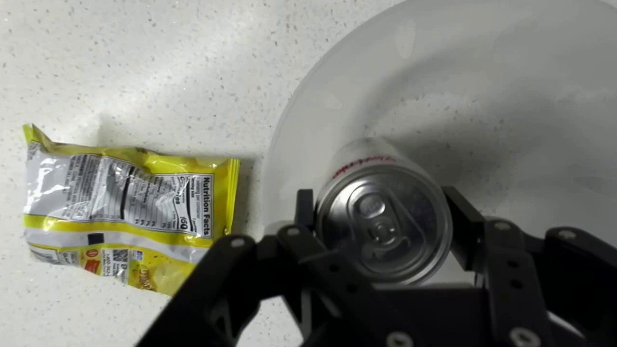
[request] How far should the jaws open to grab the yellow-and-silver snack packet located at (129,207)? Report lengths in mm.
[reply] 95
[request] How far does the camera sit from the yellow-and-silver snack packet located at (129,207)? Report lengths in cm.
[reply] 23.6
